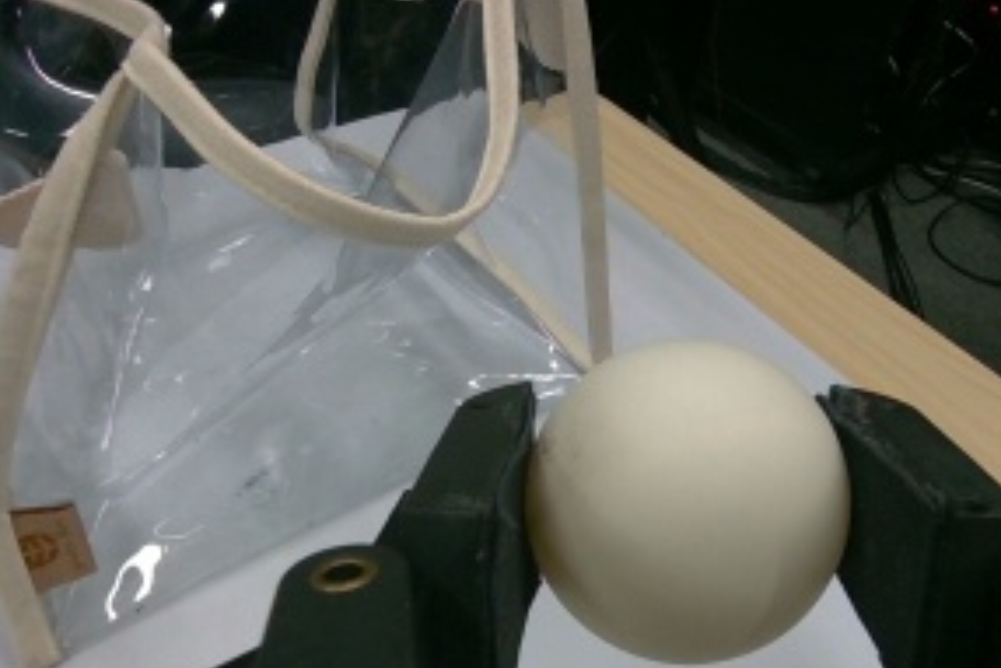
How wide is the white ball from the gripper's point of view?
Roughly 37 mm.
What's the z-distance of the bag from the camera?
Approximately 397 mm.
